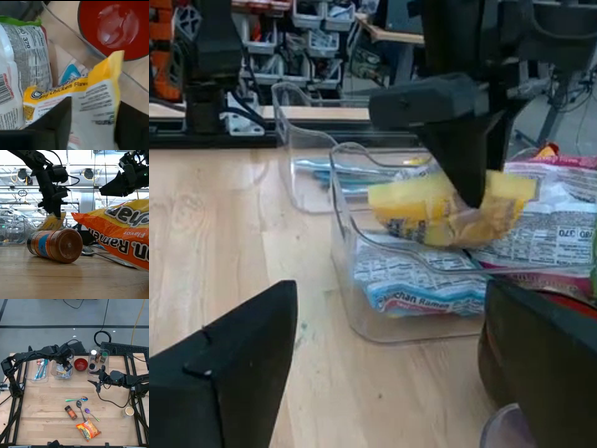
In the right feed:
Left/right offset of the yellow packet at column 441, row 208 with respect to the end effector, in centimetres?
right by 5.8 cm
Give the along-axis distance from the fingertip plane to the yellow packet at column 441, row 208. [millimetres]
197 mm
